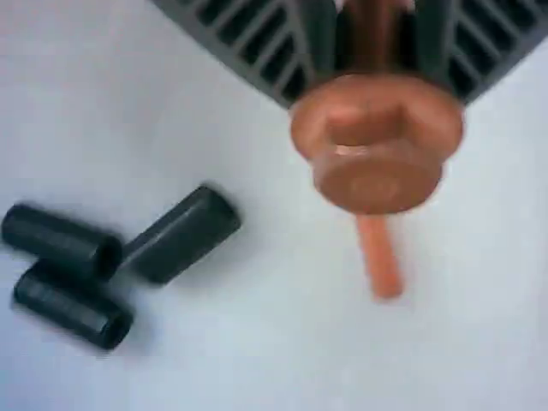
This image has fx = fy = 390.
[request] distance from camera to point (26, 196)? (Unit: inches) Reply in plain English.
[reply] The camera is separated from point (26, 196) by 8.4 in.
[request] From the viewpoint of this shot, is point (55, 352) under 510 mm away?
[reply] Yep
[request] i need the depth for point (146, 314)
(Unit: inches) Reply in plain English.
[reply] Looking through the camera, point (146, 314) is about 8.9 in away.
